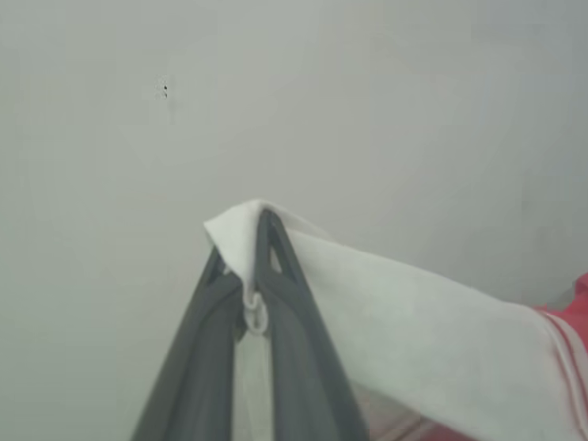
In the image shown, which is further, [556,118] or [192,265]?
[556,118]

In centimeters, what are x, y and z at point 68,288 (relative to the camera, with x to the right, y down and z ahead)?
(-30.6, 9.3, 50.6)

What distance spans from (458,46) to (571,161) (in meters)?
0.35

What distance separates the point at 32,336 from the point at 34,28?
16.06 inches

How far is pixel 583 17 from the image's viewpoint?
77.0cm

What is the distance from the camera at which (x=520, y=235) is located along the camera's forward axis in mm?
776

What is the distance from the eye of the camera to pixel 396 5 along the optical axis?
630 millimetres

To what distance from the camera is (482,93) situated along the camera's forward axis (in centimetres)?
70.9

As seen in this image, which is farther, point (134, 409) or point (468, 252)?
point (468, 252)

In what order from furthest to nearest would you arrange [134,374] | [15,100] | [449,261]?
1. [449,261]
2. [134,374]
3. [15,100]

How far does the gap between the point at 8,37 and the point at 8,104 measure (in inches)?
3.37

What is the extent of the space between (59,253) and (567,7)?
3.303 feet

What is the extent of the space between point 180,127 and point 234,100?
0.294ft

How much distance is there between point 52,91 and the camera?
47.1 cm

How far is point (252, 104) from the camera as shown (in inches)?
22.34

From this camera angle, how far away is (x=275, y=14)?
56.2cm

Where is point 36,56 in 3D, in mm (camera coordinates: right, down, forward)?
(-334, -212, 458)

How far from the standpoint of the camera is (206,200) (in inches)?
22.00

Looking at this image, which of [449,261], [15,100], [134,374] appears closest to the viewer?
[15,100]

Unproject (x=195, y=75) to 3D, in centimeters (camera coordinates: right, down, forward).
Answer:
(-14.2, -20.8, 53.2)

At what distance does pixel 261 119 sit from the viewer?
57.5 centimetres

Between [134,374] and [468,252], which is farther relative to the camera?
[468,252]

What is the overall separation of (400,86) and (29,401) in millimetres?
731
